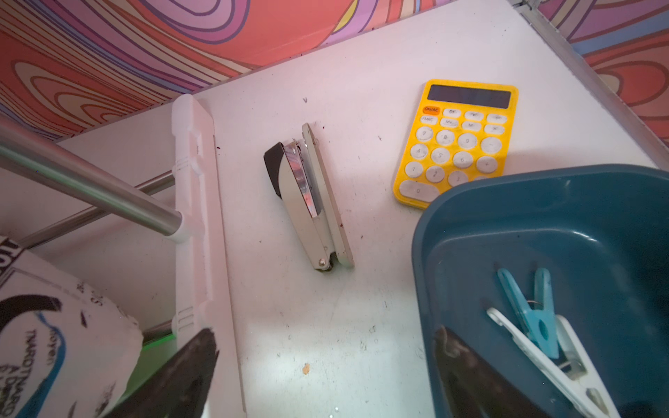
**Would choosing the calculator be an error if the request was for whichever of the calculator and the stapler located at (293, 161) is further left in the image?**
Yes

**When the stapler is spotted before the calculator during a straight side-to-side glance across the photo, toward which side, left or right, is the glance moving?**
Right

